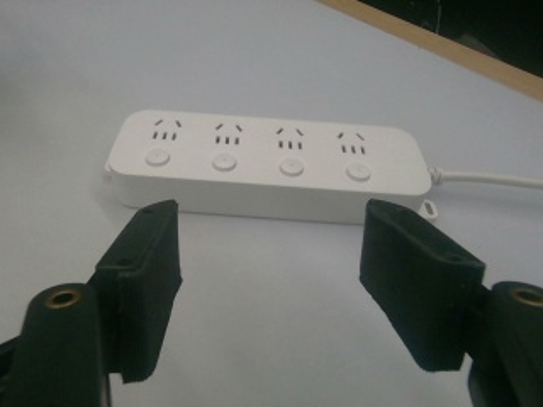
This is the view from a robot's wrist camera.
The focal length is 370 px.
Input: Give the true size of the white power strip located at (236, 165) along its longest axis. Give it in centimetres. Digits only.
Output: 19.9
